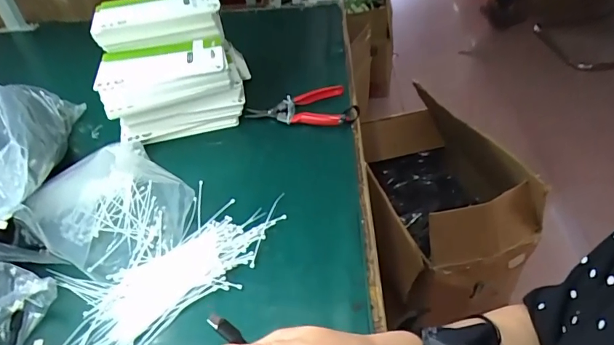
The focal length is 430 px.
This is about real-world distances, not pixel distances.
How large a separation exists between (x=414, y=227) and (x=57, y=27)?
1075 millimetres

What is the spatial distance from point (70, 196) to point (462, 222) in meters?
0.789

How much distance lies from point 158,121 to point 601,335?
57.6 centimetres

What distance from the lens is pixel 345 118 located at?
64.5 cm

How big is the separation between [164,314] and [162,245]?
0.087 m

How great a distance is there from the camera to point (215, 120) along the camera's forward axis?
2.161 feet

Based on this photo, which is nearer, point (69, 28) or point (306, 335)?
point (306, 335)

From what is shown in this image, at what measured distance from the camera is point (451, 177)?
146.9 cm

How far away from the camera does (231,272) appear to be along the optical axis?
18.84 inches

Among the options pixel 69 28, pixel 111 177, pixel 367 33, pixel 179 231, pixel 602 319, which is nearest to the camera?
pixel 602 319

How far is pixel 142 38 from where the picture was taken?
640 millimetres

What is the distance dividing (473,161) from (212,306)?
107.9 cm

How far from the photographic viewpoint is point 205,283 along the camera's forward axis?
46.6 cm

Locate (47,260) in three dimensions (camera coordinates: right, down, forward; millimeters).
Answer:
(-287, 98, 474)

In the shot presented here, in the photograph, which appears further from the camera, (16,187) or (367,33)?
(367,33)

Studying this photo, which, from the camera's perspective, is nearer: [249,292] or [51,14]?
[249,292]

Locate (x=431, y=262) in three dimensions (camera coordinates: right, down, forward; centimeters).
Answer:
(29.7, 21.4, 102.1)

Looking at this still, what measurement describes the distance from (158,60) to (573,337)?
56.5 centimetres

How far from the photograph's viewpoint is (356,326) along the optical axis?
43.4cm

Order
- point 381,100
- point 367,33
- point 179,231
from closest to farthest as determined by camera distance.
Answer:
point 179,231 → point 367,33 → point 381,100

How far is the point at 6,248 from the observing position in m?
0.447

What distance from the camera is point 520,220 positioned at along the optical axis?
1014mm

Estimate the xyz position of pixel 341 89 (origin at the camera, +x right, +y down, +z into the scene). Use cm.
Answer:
(5.8, -13.9, 71.9)
